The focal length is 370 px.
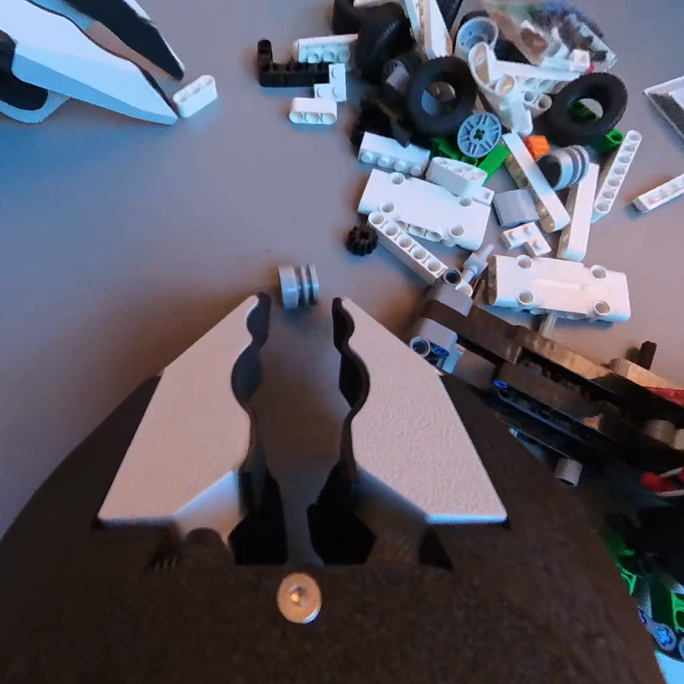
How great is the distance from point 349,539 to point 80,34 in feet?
0.708

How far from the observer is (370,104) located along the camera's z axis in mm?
182

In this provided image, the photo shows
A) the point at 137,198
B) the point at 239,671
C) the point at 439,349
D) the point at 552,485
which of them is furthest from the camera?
the point at 137,198

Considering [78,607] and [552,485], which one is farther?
[552,485]

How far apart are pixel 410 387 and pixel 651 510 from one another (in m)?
0.106

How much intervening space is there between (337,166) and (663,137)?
17.2 centimetres

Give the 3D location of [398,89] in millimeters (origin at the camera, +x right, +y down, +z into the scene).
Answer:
(25, -117, 177)

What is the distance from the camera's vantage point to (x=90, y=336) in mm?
142

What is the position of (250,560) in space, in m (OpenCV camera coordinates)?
(-0.033, 0.076, 0.129)

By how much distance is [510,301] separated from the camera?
165 millimetres

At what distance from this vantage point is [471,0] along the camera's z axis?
0.747 feet

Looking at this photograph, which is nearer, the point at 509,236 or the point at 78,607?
the point at 78,607

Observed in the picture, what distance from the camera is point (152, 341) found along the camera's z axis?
0.145 metres

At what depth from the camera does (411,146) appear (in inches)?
7.10

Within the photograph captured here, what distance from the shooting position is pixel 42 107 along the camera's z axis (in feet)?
0.511

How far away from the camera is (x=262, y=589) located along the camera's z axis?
5.0cm

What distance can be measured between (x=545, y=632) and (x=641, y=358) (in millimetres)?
155

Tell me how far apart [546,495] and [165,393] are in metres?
0.081

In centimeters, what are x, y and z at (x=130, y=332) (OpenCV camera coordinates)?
(-8.7, -0.4, 14.5)

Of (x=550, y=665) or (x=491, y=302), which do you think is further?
(x=491, y=302)

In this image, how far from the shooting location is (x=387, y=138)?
18.0cm

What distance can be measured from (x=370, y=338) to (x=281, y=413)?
0.183ft

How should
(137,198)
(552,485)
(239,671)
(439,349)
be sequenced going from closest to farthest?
(239,671) < (552,485) < (439,349) < (137,198)
